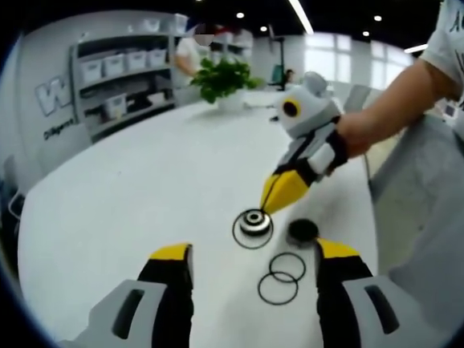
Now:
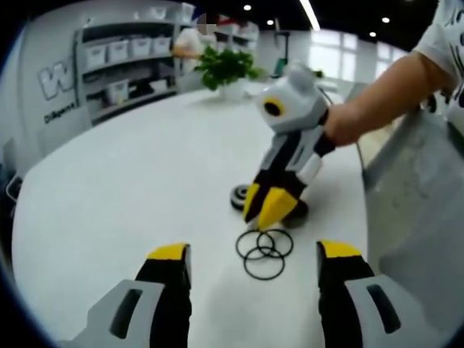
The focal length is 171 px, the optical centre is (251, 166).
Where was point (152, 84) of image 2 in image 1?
[149, 97]
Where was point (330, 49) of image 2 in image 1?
[325, 51]
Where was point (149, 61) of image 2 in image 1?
[146, 74]
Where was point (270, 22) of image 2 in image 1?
[263, 29]
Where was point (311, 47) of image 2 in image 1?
[306, 51]
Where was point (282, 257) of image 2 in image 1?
[296, 281]
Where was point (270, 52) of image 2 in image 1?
[265, 59]
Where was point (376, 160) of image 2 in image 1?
[383, 170]
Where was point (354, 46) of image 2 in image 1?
[348, 47]
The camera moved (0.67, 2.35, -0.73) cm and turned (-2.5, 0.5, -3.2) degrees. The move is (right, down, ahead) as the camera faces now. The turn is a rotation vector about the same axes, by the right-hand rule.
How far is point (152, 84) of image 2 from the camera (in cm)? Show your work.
Same point in image 1: (149, 97)
Lens distortion: too large to triangulate
Estimated depth ~ 197.1 cm
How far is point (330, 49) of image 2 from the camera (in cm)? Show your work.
Same point in image 1: (325, 51)
Lens distortion: too large to triangulate
Estimated depth ~ 342.8 cm
